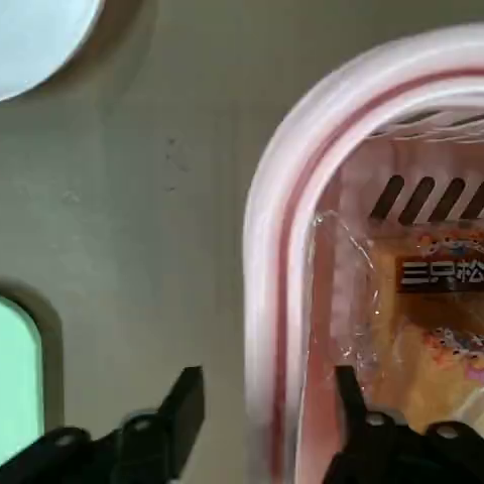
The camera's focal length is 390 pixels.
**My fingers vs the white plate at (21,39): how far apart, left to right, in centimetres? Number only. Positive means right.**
-14.0

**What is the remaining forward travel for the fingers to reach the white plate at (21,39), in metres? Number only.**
0.075

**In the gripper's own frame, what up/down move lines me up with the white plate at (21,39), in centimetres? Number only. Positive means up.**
15.9

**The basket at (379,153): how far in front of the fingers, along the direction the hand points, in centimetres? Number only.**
8.4

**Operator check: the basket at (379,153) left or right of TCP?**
right

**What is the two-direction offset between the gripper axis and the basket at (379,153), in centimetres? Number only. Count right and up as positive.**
(5.9, 9.8)

